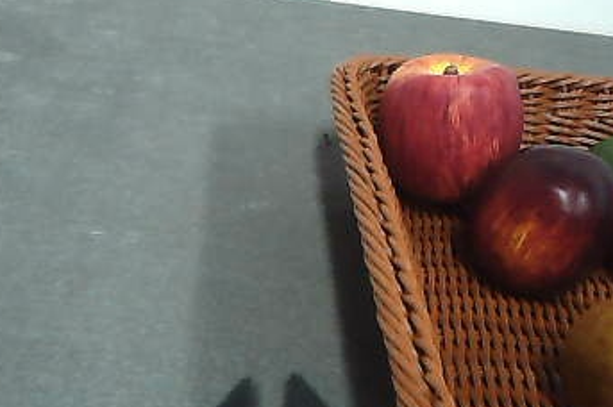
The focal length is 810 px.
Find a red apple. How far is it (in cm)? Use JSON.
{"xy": [451, 116], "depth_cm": 36.7}
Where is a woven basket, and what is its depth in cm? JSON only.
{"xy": [470, 348], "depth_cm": 31.6}
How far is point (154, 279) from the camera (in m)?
0.34
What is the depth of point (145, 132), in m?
0.46
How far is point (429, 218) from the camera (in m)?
0.40
